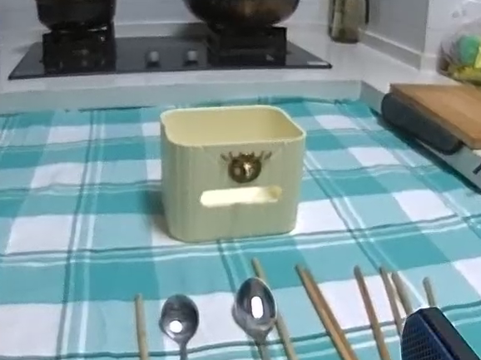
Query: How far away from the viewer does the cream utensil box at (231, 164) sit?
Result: approx. 22.4 in
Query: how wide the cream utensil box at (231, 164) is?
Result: approx. 6.3 in
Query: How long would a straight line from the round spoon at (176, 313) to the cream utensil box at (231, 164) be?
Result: approx. 7.3 in
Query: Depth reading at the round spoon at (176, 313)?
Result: approx. 18.1 in
